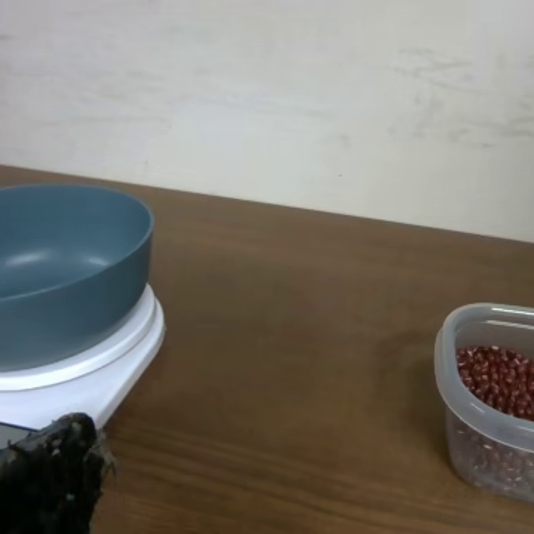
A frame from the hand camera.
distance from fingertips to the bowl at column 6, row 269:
0.376 m
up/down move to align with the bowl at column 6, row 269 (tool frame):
down 0.085 m
